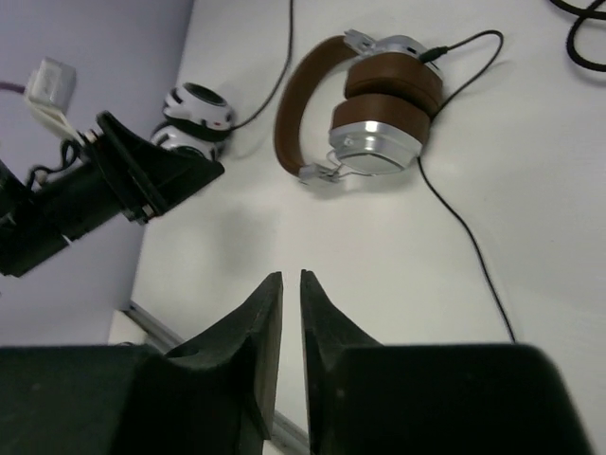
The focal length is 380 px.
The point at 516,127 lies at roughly 264 millimetres from the camera.
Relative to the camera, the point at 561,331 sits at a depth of 225 millimetres.
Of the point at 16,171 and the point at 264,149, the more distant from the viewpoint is the point at 16,171.
